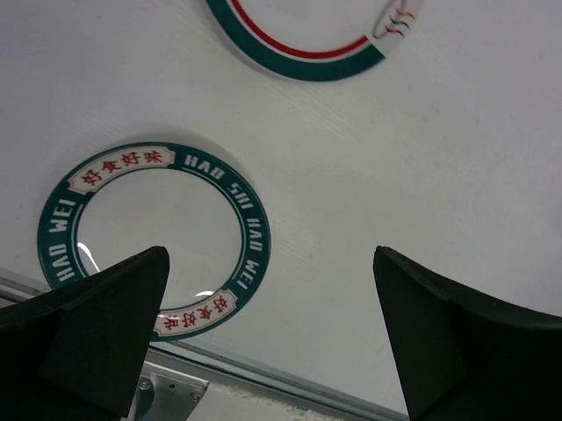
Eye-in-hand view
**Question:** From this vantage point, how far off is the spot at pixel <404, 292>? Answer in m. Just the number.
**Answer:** 0.113

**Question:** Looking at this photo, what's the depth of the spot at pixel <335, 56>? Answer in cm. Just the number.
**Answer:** 29.8

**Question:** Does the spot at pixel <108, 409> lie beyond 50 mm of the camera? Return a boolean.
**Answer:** true

